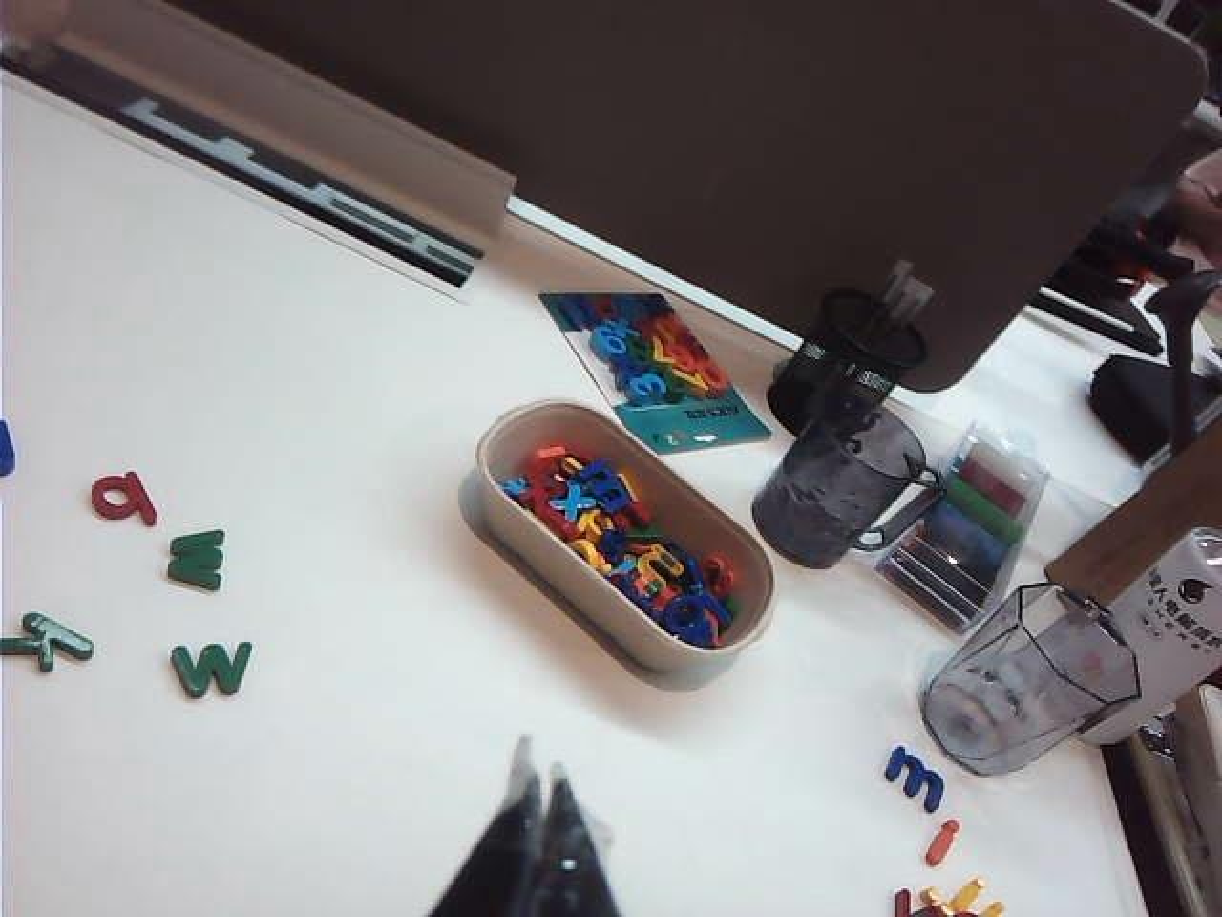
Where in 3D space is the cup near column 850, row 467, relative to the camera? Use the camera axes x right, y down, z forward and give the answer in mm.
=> (143, 7, 542)
